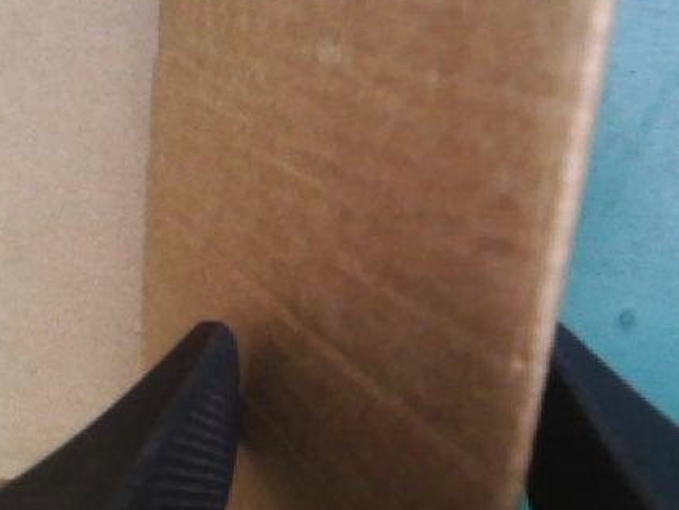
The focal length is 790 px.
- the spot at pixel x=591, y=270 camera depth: 18.3 cm
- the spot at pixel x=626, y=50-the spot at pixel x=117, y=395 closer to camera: the spot at pixel x=626, y=50
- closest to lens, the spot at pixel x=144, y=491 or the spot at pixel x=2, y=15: the spot at pixel x=144, y=491
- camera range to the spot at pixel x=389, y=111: 9.6 cm
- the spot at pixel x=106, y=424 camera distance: 9.2 cm
